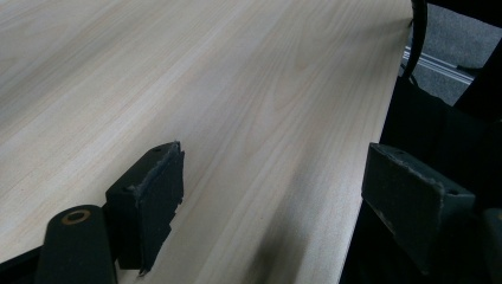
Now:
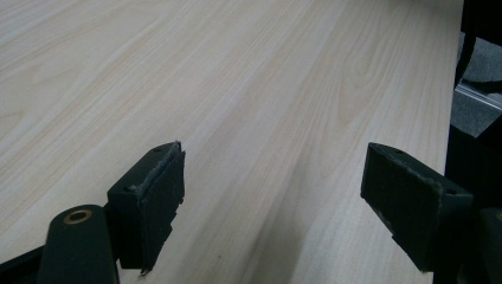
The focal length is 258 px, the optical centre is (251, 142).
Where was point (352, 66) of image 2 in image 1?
[312, 24]
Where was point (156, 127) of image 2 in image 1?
[132, 70]
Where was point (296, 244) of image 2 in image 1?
[248, 159]
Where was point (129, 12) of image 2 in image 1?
out of view
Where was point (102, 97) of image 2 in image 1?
[85, 47]
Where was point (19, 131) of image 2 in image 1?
[12, 73]
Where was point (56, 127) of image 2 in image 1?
[44, 70]
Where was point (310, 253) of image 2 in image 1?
[260, 167]
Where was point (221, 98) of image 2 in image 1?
[191, 49]
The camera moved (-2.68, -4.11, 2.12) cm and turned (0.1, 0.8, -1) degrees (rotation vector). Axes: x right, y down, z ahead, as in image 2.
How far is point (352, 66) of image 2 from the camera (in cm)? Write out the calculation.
Match in image 1: (312, 24)
Lens distortion: small
Corrected for the turn = (312, 24) rotated by (-0.1, -0.8, 1) degrees = (310, 26)
Disparity in x = 310 - 352 = -42 px
Pixels from centre = 310 - 251 = 59 px
Depth = (focal length * move right - pixels from centre * move ahead) / disparity = (258 * (-2.68) - 59 * 2.12) / (-42) = (-691.44 - 125.08) / (-42) = -816.52 / (-42) = 19.4 cm
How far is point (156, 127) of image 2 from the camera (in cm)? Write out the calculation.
Match in image 1: (132, 70)
Lens distortion: small
Corrected for the turn = (132, 70) rotated by (-0.1, -0.8, 1) degrees = (129, 68)
Disparity in y = 68 - 127 = -59 px
Pixels from centre = 68 - 142 = -74 px
Depth = (focal length * move down - pixels from centre * move ahead) / disparity = (258 * (-4.11) - (-74) * 2.12) / (-59) = (-1060.38 - (-156.88)) / (-59) = -903.5 / (-59) = 15.3 cm
